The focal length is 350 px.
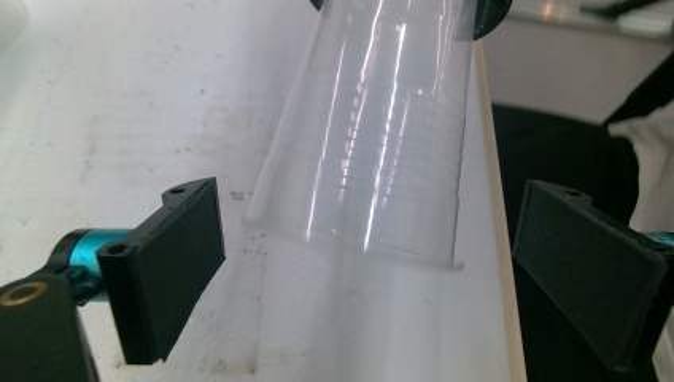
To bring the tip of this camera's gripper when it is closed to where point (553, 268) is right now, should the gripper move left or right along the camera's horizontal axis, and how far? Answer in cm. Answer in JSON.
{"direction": "right", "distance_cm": 4.6}

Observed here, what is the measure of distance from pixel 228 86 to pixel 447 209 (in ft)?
0.57

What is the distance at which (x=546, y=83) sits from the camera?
97.4cm

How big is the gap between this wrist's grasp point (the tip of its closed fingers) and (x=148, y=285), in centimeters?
6.6

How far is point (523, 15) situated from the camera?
1068 millimetres

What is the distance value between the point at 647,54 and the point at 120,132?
4.560 ft

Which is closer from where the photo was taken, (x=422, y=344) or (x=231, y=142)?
(x=422, y=344)

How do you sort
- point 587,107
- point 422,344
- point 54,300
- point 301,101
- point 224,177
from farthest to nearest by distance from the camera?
point 587,107
point 301,101
point 224,177
point 422,344
point 54,300

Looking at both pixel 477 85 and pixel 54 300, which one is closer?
pixel 54 300

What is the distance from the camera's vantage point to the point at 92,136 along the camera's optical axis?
0.741 feet

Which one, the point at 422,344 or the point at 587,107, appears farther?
the point at 587,107

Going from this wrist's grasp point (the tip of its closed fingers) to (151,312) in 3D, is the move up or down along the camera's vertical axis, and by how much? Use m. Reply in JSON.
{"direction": "down", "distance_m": 0.017}

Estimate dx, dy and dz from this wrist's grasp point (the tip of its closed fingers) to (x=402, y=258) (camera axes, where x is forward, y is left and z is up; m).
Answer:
(0.095, -0.030, -0.033)

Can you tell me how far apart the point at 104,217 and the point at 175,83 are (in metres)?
0.10

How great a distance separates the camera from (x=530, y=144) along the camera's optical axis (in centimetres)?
36.8

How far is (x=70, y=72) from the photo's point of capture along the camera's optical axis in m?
0.24

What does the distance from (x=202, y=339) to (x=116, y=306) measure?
0.14 metres

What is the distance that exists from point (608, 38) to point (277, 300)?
1.31 meters

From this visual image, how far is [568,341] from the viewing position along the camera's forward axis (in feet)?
1.02

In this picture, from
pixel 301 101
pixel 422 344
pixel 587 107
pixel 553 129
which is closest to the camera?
pixel 422 344

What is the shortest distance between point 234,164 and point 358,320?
12.3 centimetres

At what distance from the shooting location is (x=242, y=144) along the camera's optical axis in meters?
0.23

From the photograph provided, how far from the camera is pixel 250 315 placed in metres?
0.19

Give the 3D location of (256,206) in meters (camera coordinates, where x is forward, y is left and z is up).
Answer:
(0.215, 0.050, -0.009)

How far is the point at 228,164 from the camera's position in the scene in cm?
22.4

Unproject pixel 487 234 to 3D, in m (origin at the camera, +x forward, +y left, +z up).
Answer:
(0.217, -0.095, -0.027)

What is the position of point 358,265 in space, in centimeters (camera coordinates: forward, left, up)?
(20.5, -1.3, -4.4)
